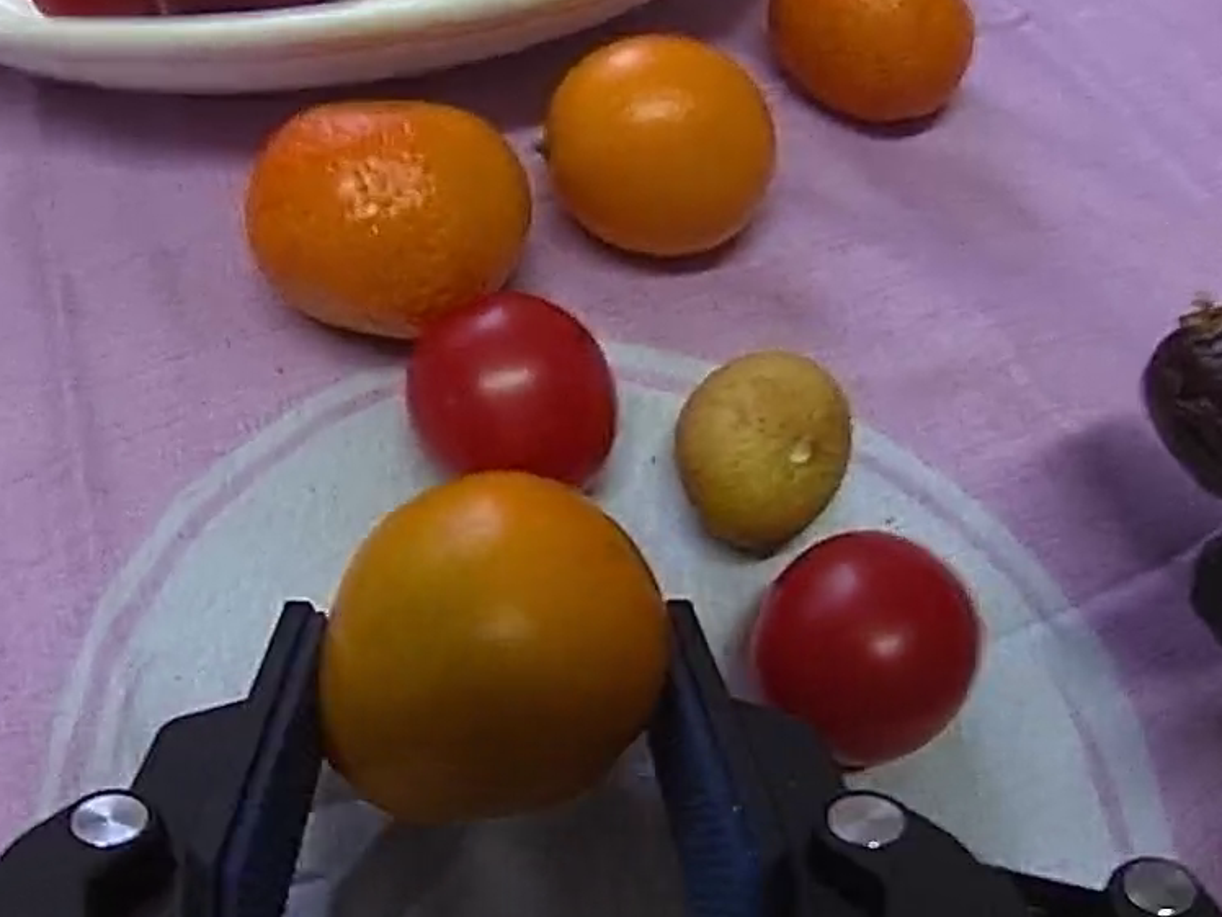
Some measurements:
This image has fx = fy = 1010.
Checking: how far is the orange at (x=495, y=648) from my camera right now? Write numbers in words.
Nine centimetres.
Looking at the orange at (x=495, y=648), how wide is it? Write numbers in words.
Four centimetres.
